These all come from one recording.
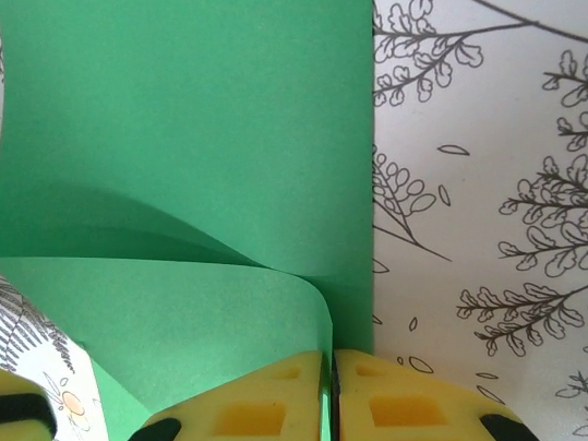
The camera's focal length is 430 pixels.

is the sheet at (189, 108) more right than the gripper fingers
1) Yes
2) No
2
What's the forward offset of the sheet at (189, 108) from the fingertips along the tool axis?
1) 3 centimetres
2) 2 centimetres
2
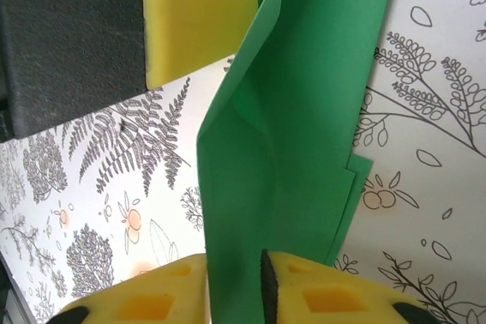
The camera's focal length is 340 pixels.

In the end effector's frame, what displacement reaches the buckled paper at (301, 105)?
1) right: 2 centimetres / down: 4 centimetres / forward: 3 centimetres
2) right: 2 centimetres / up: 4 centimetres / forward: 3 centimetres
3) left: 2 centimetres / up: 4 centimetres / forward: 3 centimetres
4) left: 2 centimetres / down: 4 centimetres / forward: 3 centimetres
2
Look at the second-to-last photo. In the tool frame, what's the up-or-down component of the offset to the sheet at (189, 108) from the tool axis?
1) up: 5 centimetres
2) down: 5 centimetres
1
